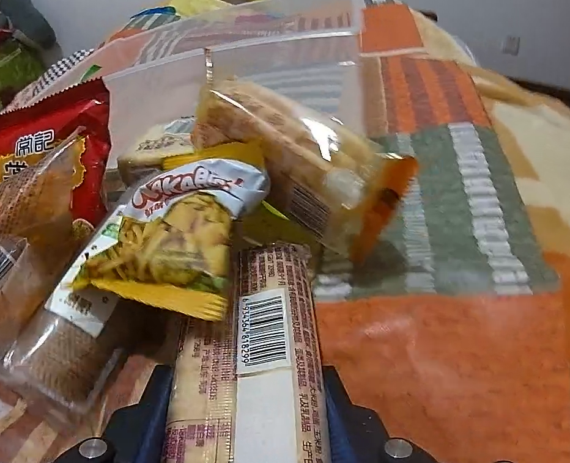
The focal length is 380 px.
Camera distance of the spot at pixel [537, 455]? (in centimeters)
Roughly 8.4 cm

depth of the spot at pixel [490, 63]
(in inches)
Roughly 55.4 in

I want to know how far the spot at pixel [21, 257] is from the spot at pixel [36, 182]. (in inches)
Roughly 1.3 in

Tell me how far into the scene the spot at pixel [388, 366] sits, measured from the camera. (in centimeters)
Roughly 12.1 cm

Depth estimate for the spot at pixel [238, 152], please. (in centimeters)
Roughly 13.9 cm

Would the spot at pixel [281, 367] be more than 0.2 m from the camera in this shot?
Nope

